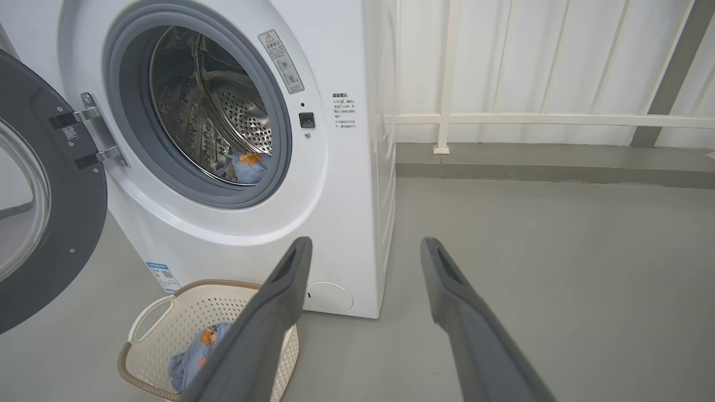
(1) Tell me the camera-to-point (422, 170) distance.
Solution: 1141 millimeters
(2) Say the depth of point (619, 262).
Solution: 679 millimeters
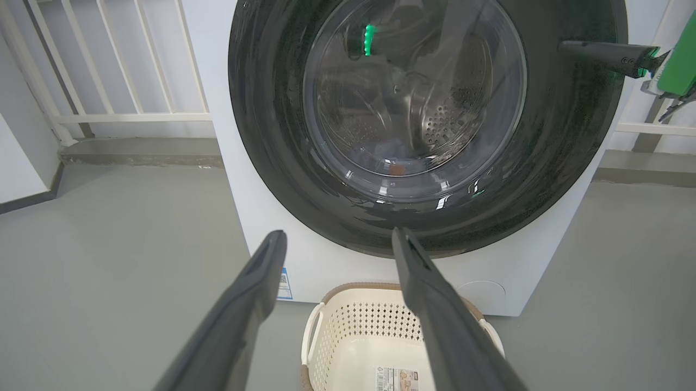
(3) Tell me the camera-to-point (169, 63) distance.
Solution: 1065 millimeters
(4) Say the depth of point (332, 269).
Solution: 525 millimeters
